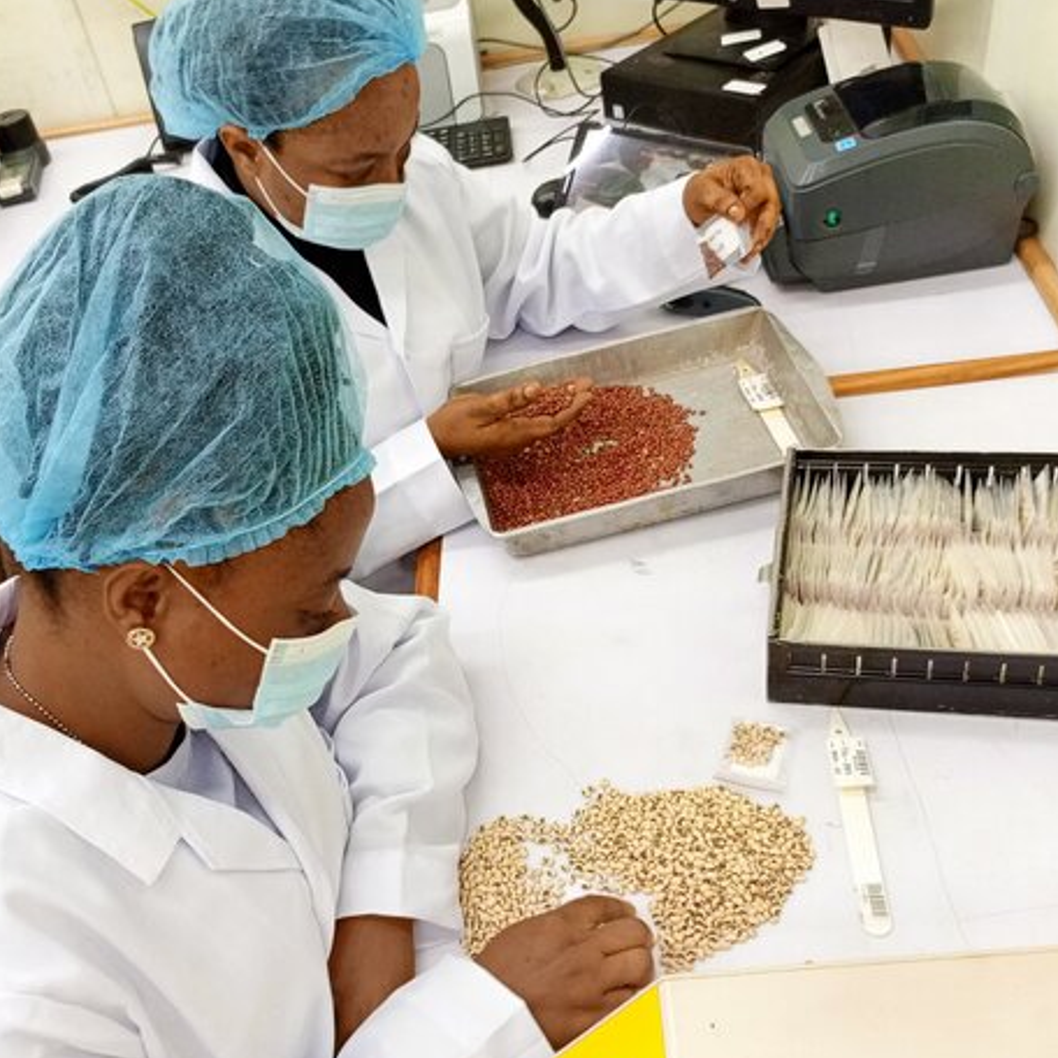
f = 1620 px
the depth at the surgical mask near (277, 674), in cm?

Approximately 113.8 centimetres.

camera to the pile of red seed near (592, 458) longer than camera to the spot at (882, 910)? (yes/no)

Yes.

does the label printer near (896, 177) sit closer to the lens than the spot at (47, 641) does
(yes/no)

No.

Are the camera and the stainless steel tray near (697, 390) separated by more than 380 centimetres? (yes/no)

No.

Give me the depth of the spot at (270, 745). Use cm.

Close to 127.6 centimetres.

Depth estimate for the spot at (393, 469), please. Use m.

Close to 1.551 metres.

